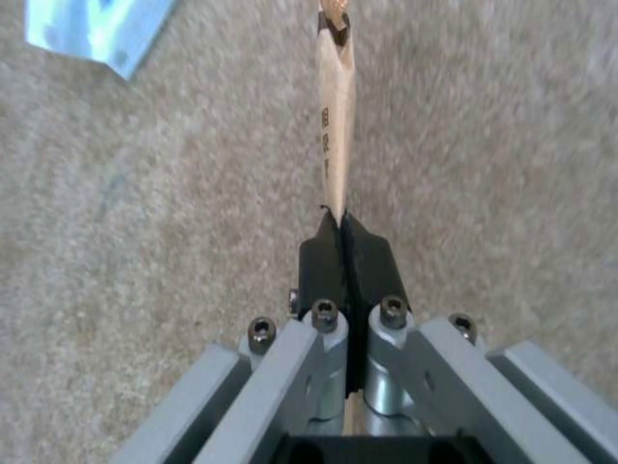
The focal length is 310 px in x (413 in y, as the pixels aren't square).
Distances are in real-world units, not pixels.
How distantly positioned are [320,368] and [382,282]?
0.108 ft

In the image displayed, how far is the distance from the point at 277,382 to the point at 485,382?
4.4cm

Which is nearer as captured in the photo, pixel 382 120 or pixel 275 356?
pixel 275 356

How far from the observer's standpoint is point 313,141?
155mm

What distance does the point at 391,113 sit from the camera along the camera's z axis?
143 millimetres

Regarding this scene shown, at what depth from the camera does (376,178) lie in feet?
0.471

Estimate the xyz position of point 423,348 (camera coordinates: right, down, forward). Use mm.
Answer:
(29, 23, 79)

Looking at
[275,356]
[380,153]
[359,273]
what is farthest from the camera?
[380,153]

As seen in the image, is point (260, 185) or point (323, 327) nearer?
point (323, 327)

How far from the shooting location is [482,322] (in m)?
0.126

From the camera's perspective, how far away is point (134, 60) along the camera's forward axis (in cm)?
19.5

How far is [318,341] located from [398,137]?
3.46 inches

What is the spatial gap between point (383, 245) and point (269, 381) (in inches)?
2.55

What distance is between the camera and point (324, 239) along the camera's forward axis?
12.4 cm

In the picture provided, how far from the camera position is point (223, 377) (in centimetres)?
7.3

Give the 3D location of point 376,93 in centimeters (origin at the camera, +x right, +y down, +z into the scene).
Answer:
(3.1, -4.7, 14.5)

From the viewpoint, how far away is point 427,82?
0.139m

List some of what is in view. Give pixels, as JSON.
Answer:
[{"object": "wooden stick", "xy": [336, 122]}]
